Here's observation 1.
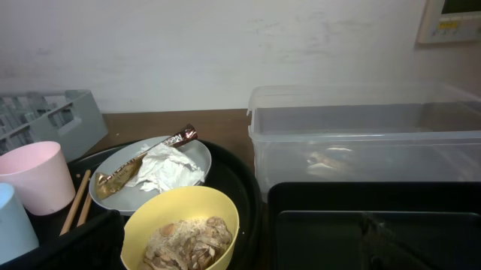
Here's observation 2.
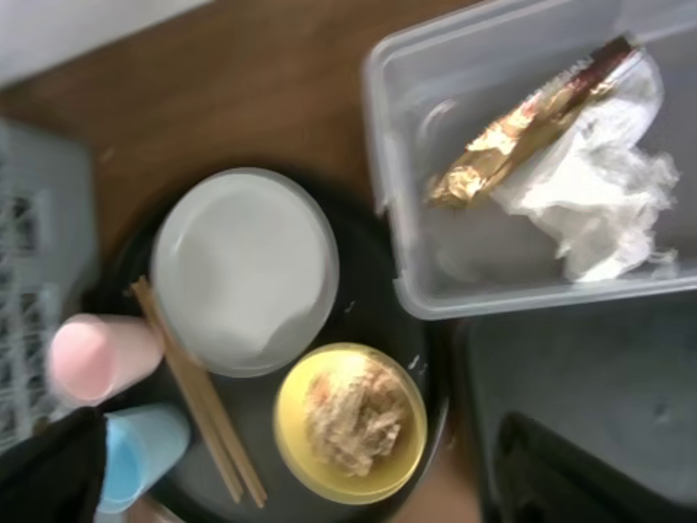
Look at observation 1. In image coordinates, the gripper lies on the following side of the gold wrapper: right.
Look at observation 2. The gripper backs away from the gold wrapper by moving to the left.
